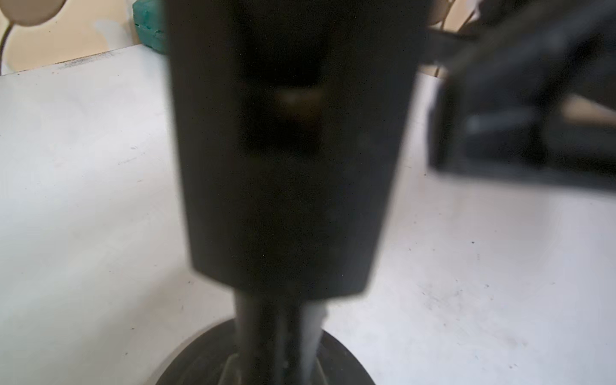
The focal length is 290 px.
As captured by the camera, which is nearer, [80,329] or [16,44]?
[80,329]

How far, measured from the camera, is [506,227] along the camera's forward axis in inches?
10.05

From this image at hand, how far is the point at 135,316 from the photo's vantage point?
147 mm

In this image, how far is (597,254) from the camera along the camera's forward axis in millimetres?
250

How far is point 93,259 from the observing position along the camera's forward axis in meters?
0.17

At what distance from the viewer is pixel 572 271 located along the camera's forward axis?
9.11 inches

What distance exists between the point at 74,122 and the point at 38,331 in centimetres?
21.1

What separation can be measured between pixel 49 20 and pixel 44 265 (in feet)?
1.20

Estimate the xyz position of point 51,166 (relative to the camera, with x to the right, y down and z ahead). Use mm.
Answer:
(-214, -20, 216)

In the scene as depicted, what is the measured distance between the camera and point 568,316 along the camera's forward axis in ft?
0.66

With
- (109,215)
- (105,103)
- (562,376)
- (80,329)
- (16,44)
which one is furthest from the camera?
(16,44)

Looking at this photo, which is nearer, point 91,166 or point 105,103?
point 91,166

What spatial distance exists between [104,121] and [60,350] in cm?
22.1

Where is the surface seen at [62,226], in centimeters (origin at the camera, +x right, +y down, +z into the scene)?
(-17.0, 2.2, 17.8)

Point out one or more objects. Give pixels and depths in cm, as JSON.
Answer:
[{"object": "pole", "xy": [275, 353], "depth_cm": 4.9}]

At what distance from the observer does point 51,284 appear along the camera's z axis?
15.0cm

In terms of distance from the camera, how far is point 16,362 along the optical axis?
12.0cm

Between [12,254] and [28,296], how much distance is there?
36mm
